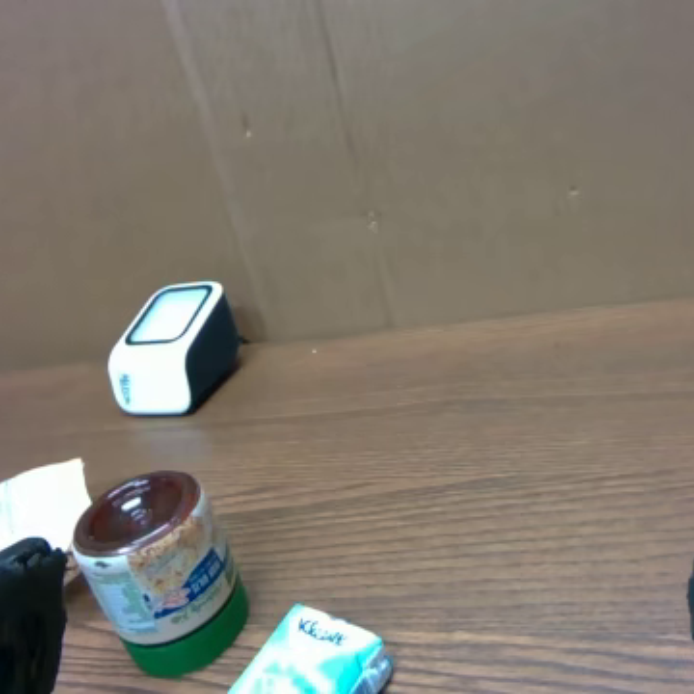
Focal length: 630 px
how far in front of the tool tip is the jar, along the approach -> ~15.0 centimetres.
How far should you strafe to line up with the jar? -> Left 11.2 centimetres.
